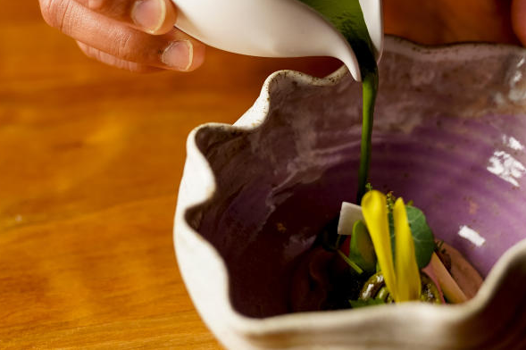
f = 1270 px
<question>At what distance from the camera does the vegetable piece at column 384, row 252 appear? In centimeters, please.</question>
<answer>I'd estimate 38.7cm.</answer>
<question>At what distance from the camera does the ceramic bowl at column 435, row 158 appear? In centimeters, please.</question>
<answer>I'd estimate 46.3cm.</answer>
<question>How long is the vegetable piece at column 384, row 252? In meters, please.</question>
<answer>About 0.035m.</answer>
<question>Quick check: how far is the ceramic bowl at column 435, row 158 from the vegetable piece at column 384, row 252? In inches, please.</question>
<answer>3.2in or so.</answer>
